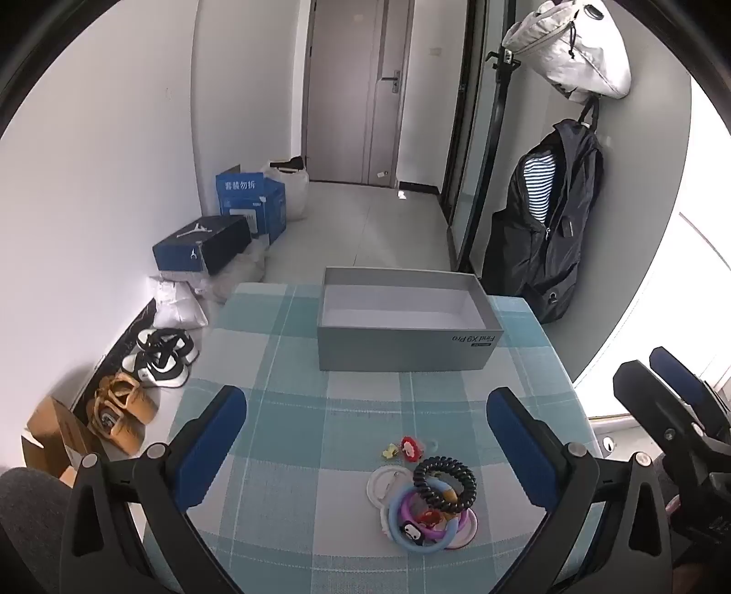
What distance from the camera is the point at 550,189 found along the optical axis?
1.333 feet

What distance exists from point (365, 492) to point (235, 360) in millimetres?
186

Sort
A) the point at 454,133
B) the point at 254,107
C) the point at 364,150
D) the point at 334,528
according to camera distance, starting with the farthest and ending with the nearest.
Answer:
the point at 364,150
the point at 454,133
the point at 254,107
the point at 334,528

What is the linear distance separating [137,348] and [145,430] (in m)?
0.319

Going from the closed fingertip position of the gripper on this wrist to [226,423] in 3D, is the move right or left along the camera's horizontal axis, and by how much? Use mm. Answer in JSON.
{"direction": "left", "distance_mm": 49}

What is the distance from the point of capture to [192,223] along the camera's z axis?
100.4cm

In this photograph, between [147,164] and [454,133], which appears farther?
[454,133]

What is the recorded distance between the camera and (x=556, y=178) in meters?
0.389

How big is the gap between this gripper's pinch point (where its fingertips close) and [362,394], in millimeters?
140

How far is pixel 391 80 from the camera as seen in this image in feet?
5.554

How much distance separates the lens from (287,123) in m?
1.814

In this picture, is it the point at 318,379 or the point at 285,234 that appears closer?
the point at 318,379

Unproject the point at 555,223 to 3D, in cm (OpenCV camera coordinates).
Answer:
(34.5, -16.1, 40.8)

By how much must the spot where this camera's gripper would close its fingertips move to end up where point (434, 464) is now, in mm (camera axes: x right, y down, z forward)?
(55, 86, 65)

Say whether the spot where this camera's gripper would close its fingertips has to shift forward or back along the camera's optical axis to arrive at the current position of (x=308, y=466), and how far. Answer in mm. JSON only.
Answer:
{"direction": "forward", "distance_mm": 73}

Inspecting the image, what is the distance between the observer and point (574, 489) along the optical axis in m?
0.045

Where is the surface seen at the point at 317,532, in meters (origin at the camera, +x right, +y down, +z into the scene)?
(-0.036, 0.164, 0.161)

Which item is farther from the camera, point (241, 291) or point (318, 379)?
point (241, 291)

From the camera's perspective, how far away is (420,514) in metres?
0.166

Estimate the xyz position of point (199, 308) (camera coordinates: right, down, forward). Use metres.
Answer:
(-0.591, -0.013, 0.886)

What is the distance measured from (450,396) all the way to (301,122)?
243.9 centimetres

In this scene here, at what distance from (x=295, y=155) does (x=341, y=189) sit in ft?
1.837

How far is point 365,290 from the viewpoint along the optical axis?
0.332 metres

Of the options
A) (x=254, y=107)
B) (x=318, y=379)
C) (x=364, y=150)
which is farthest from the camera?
(x=364, y=150)

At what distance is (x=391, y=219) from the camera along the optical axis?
1726mm

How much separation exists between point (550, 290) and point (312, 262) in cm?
100.4

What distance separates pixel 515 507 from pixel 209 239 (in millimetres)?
1016
